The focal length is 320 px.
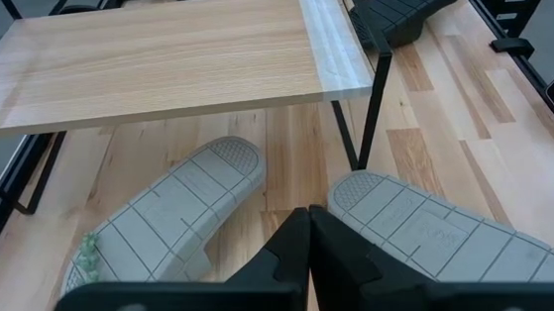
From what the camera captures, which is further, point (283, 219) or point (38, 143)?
point (38, 143)

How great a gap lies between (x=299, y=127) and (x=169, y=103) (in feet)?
0.688

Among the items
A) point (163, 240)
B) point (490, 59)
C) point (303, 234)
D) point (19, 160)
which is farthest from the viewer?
point (490, 59)

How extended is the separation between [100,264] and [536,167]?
48.7 centimetres

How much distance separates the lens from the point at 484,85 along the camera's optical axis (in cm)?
47.8

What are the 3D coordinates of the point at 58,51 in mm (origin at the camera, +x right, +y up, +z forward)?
(-235, 111, 349)

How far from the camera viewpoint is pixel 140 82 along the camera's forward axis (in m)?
0.305

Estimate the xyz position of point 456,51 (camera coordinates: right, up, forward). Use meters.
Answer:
(0.302, 0.176, 0.537)

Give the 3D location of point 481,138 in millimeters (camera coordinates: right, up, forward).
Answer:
(267, 23, 415)

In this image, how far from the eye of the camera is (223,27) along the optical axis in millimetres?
355

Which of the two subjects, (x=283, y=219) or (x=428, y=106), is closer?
(x=283, y=219)

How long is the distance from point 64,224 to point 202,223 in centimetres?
20.3

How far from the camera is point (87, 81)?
1.022 feet

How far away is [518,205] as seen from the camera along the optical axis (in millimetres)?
349

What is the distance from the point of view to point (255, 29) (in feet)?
1.145

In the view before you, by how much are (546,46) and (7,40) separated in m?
0.781

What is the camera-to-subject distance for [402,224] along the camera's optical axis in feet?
0.971

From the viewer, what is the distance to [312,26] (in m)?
0.343

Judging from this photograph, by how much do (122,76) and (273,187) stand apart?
0.200m

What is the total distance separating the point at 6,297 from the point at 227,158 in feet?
0.888

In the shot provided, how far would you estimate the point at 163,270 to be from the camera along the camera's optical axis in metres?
0.273

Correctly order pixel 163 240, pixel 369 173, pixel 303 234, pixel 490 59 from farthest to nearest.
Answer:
pixel 490 59 → pixel 369 173 → pixel 163 240 → pixel 303 234
